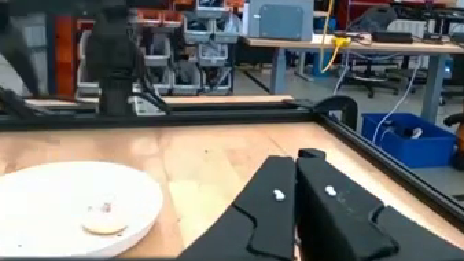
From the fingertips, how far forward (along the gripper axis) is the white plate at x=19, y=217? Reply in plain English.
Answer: 0.27 meters from the fingertips.
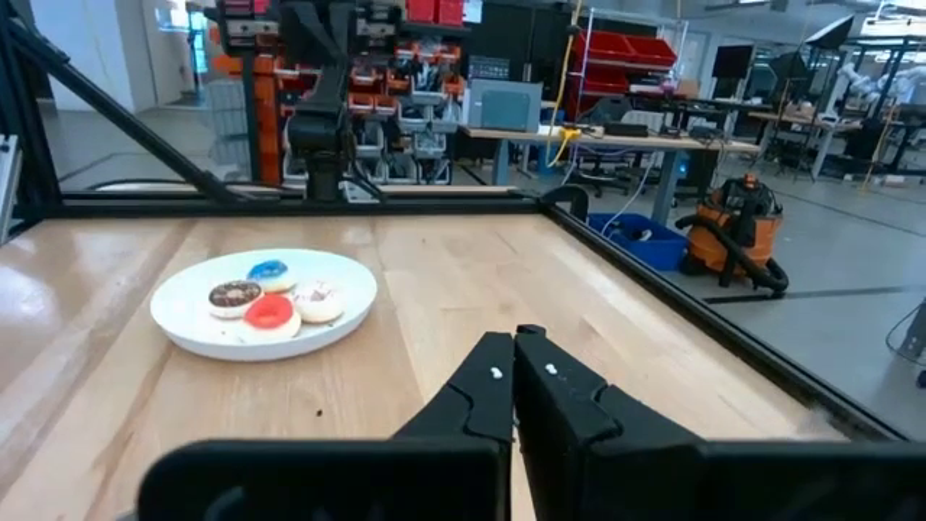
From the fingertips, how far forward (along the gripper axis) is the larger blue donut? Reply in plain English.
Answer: 0.35 meters from the fingertips.
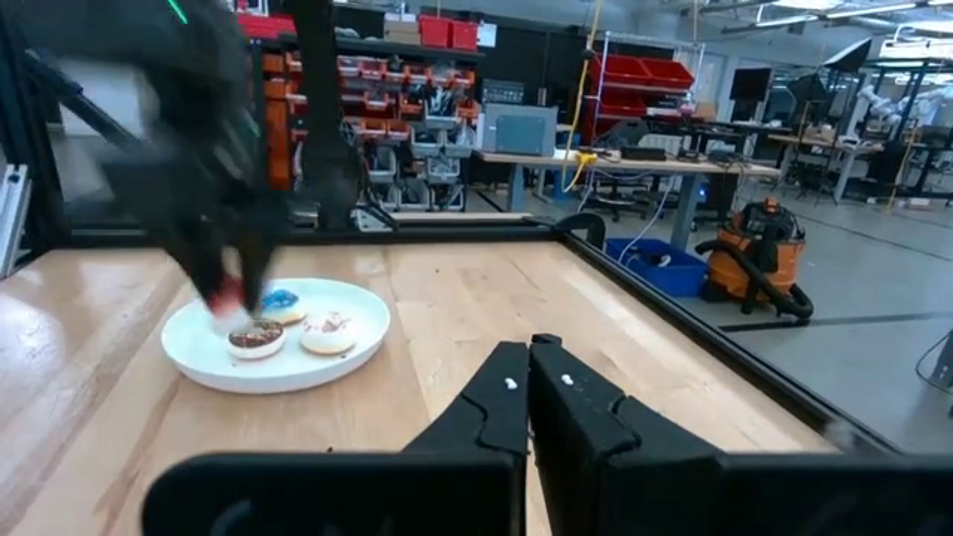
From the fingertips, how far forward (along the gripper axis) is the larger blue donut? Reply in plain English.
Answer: 0.34 meters from the fingertips.
